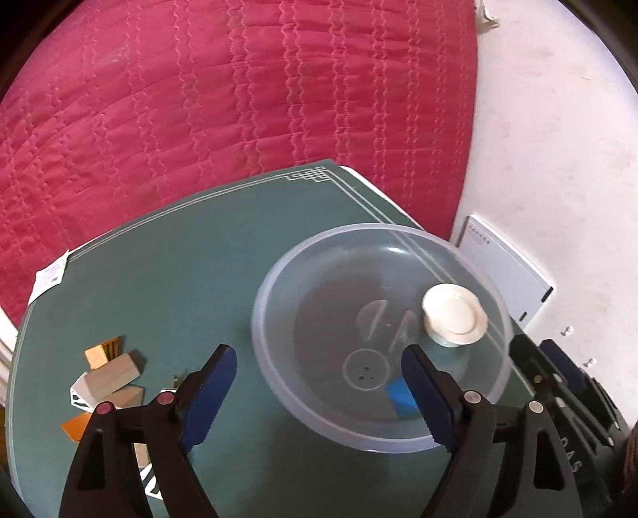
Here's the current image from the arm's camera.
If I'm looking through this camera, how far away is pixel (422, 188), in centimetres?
65.2

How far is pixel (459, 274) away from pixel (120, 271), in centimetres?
45.9

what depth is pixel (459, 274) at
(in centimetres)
23.0

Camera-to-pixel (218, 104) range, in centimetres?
34.6

